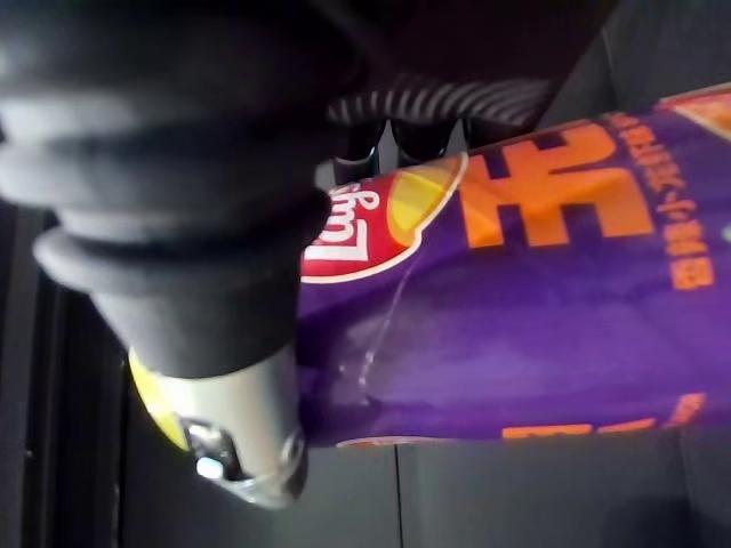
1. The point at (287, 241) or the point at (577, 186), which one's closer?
point at (287, 241)
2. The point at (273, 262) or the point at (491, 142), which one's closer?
point at (273, 262)
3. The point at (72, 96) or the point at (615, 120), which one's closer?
point at (72, 96)
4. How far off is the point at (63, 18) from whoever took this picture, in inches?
1.3
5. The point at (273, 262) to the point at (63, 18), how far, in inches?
1.4
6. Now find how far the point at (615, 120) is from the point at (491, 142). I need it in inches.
1.2
